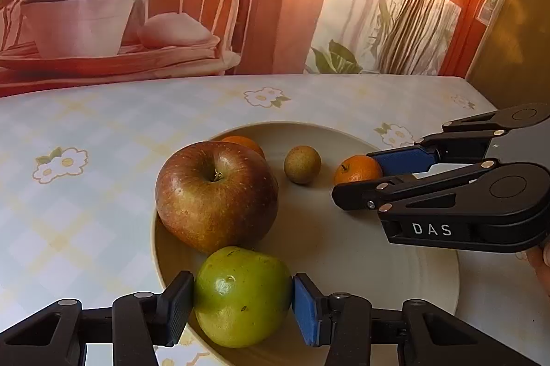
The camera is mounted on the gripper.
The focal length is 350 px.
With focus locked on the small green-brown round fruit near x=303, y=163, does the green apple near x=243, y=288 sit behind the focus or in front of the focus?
in front of the focus
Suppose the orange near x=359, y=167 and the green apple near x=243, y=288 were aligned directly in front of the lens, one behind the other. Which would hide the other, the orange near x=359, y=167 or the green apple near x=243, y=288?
the green apple
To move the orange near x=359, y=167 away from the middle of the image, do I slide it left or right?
right
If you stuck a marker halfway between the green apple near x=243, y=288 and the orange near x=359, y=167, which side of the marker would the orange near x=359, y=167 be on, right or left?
right
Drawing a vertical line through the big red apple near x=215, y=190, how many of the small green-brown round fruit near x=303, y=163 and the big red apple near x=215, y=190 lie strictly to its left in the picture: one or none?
none
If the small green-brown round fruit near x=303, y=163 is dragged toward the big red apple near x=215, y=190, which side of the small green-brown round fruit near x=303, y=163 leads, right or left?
left
